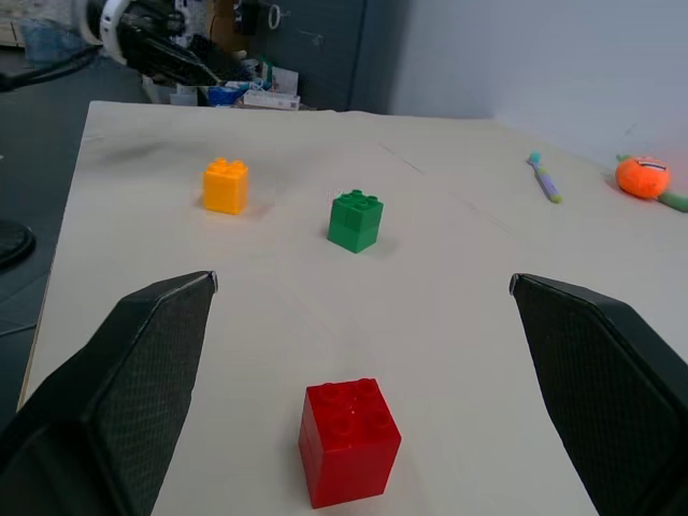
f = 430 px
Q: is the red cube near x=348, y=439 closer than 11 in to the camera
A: Yep.
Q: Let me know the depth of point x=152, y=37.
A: 14.0 in.
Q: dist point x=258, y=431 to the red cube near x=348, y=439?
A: 2.2 in.
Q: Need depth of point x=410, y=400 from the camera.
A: 8.6 in.
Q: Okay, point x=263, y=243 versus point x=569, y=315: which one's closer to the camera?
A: Point x=569, y=315.
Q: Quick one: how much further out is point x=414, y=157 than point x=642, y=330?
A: 21.0 in.
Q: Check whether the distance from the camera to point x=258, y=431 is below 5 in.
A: Nope.
